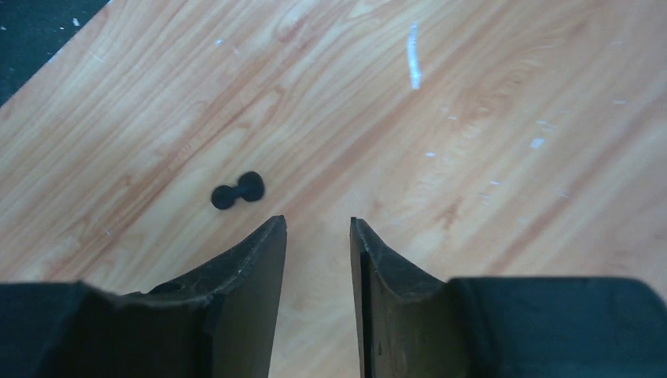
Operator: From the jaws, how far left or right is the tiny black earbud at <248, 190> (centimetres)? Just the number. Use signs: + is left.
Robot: 4
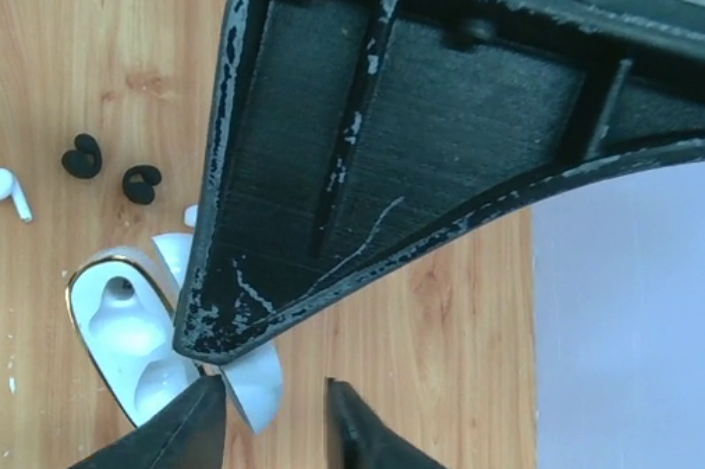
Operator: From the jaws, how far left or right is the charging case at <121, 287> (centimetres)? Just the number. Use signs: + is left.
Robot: 4
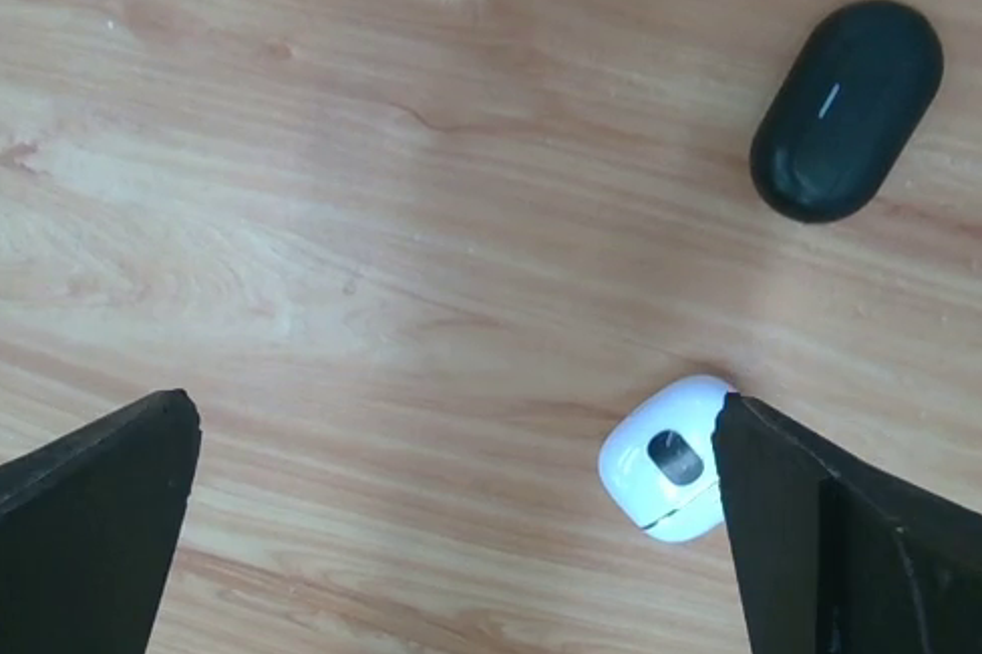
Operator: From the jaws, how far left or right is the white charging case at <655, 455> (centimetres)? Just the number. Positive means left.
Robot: -6
